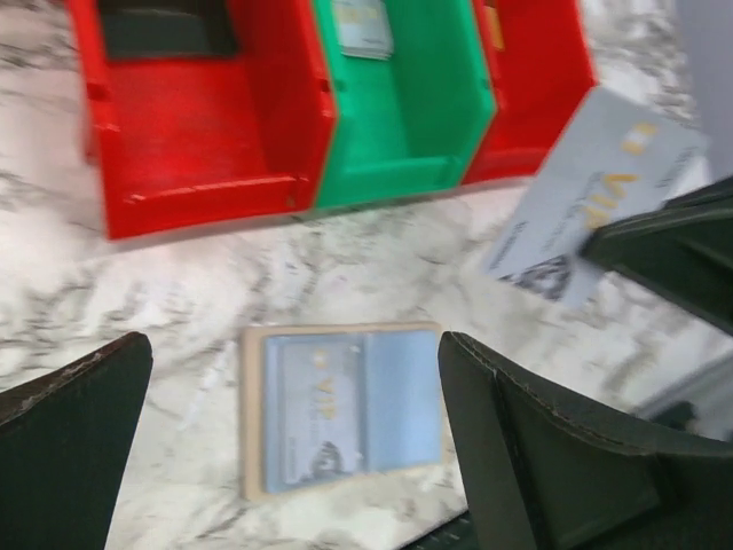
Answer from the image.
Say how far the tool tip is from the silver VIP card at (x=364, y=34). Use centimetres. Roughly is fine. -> 29
